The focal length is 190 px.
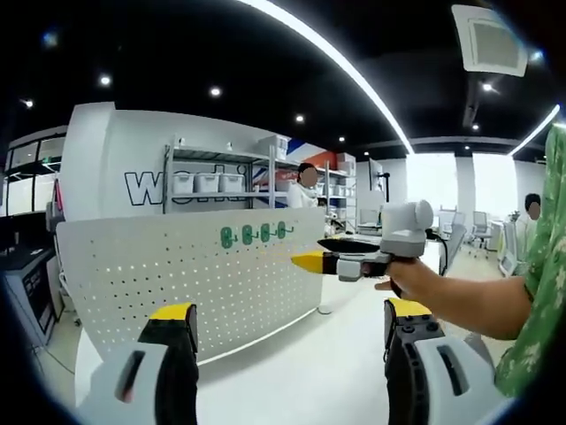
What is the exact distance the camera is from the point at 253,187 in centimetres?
319.2

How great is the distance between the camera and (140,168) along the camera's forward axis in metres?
1.896

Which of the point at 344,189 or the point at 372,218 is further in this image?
the point at 344,189

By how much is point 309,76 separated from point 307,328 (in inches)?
114.80

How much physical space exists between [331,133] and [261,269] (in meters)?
4.589

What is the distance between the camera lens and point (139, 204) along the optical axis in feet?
6.350

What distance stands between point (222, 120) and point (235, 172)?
95.1cm

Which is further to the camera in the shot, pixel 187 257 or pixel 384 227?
pixel 187 257

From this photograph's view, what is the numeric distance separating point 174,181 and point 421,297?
7.432 ft

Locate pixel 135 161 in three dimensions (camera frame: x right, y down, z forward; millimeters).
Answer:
(-2063, -750, 1834)

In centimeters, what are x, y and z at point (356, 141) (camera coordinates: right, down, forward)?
(198.8, -216.9, 480.4)

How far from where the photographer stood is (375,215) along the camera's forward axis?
4.005m

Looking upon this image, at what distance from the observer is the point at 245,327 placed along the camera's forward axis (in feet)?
1.364

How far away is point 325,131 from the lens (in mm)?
4183

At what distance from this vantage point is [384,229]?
219 mm

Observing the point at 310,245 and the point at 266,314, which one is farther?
the point at 310,245

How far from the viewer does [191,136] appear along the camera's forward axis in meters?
2.413

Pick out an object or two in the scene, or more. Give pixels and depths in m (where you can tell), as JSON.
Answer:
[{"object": "white table", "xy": [293, 381]}, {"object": "white perforated mounting plate", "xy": [195, 282], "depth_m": 0.329}]
